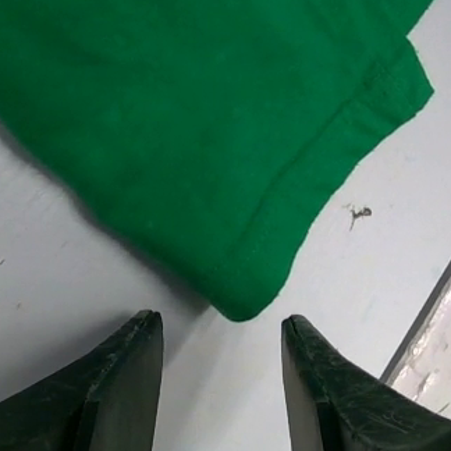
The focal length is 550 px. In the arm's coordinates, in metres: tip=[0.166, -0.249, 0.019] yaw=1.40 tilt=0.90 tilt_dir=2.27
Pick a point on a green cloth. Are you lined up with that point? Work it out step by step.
Green cloth: at (202, 73)
Where the gripper would land if lowered vertically: (206, 314)
Offset right in the image ≈ 0.002 m
Offset up in the image ≈ 0.065 m
Image right, in the arm's axes = (cos(yaw), sin(yaw)) = (cos(1.40), sin(1.40)) = (0.170, 0.985)
Image up, in the arm's axes = (-sin(yaw), cos(yaw)) = (-0.985, 0.170)
Move = offset right × image right + offset up × image up = 0.002 × (0.170, 0.985) + 0.065 × (-0.985, 0.170) = (-0.064, 0.013) m
New position = tip + move = (0.166, -0.249) + (-0.064, 0.013) = (0.102, -0.236) m
Distance to move = √((-0.064)² + 0.013²) = 0.065 m
Lined up (within 0.02 m)? 0.065 ≥ 0.02, so no
